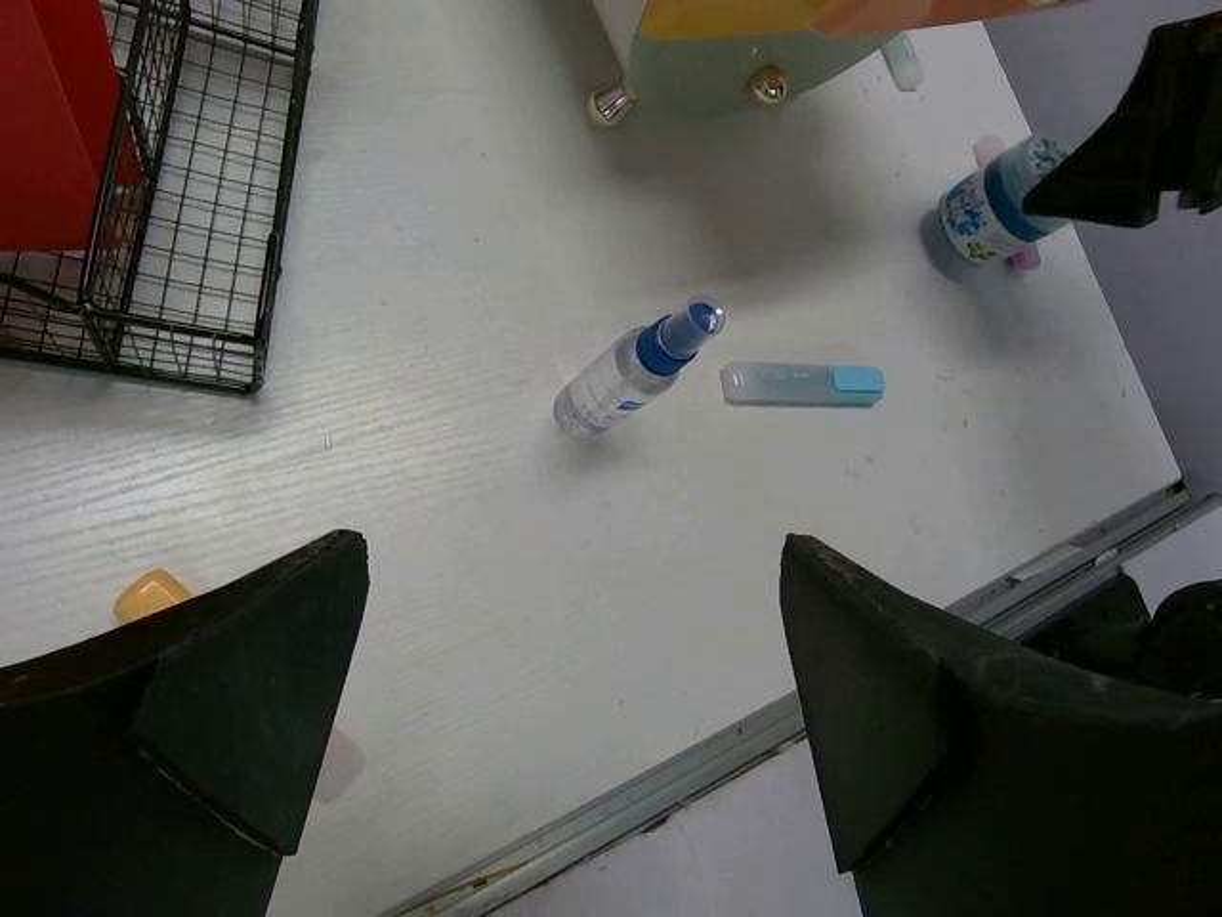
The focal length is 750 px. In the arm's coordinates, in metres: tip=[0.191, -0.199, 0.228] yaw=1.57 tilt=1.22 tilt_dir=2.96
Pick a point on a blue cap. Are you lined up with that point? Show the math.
Blue cap: at (659, 350)
Going straight down, the gripper lands at: (376, 627)
Offset right in the picture ≈ 0.087 m
Offset up in the picture ≈ 0.109 m
Picture right, in the arm's axes = (cos(yaw), sin(yaw)) = (cos(1.57), sin(1.57)) = (0.001, 1.000)
Picture up, in the arm's axes = (-sin(yaw), cos(yaw)) = (-1.000, 0.001)
Move = offset right × picture right + offset up × picture up = 0.087 × (0.001, 1.000) + 0.109 × (-1.000, 0.001) = (-0.109, 0.087) m
Target = tip + move = (0.191, -0.199) + (-0.109, 0.087) = (0.082, -0.112) m
Length of the move = √((-0.109)² + 0.087²) = 0.139 m
Lined up (within 0.02 m)? 0.139 ≥ 0.02, so no
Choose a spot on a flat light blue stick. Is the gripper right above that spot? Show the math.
Flat light blue stick: at (802, 384)
Going straight down, the gripper lands at: (376, 627)
Offset right in the picture ≈ 0.238 m
Offset up in the picture ≈ 0.153 m
Picture right, in the arm's axes = (cos(yaw), sin(yaw)) = (cos(1.57), sin(1.57)) = (0.001, 1.000)
Picture up, in the arm's axes = (-sin(yaw), cos(yaw)) = (-1.000, 0.001)
Move = offset right × picture right + offset up × picture up = 0.238 × (0.001, 1.000) + 0.153 × (-1.000, 0.001) = (-0.153, 0.238) m
Target = tip + move = (0.191, -0.199) + (-0.153, 0.238) = (0.038, 0.039) m
Length of the move = √((-0.153)² + 0.238²) = 0.283 m
Lined up (within 0.02 m)? 0.283 ≥ 0.02, so no
